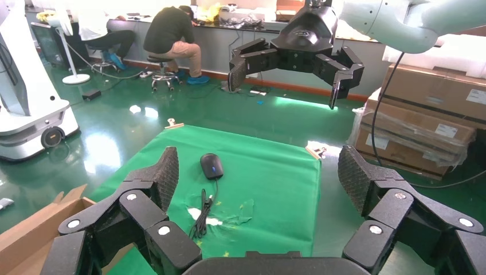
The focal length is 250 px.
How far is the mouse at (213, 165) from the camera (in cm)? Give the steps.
Real size: about 5.8 cm
Edge pixels: (202, 169), (221, 163)
Apparent size = sqrt((221 - 202)^2 + (169 - 163)^2) = 20 px
Depth = focal length * real size / apparent size = 250 * 5.8 / 20 = 72.5 cm
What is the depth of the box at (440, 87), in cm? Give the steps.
Real size: about 29.7 cm
Edge pixels: (433, 116), (446, 70)
Apparent size = sqrt((446 - 433)^2 + (116 - 70)^2) = 48 px
Depth = focal length * real size / apparent size = 250 * 29.7 / 48 = 154.7 cm
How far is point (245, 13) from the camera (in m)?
2.929
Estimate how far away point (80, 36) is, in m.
3.339
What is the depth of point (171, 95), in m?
2.935
